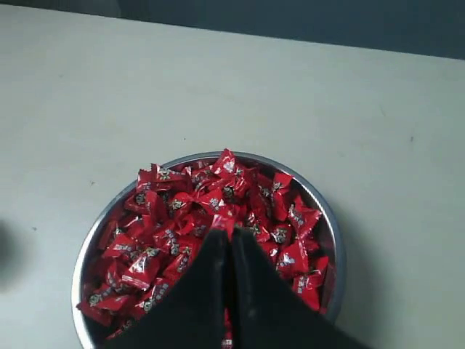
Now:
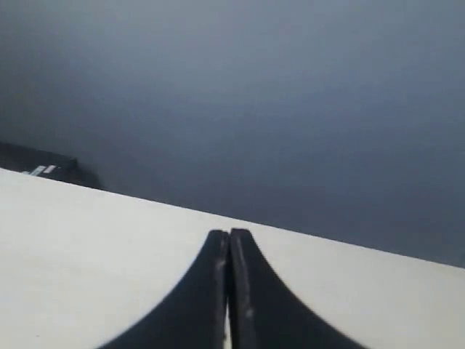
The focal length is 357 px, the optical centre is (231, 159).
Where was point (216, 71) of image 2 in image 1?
out of view
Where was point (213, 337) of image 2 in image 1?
on the gripper
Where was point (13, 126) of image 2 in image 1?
out of view
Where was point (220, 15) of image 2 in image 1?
out of view
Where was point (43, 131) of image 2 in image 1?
out of view
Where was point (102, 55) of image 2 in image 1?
out of view
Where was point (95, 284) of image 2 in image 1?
[227, 99]
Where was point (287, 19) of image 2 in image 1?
out of view
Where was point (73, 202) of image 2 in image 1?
[201, 38]
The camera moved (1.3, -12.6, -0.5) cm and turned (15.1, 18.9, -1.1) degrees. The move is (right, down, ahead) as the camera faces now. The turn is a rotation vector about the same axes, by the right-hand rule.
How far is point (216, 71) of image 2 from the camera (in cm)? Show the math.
Match in image 1: out of view, so can't triangulate
Estimated depth: about 75.7 cm
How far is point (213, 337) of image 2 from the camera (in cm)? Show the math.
Match in image 1: it moves with the camera, so can't triangulate
Estimated depth: about 6.1 cm
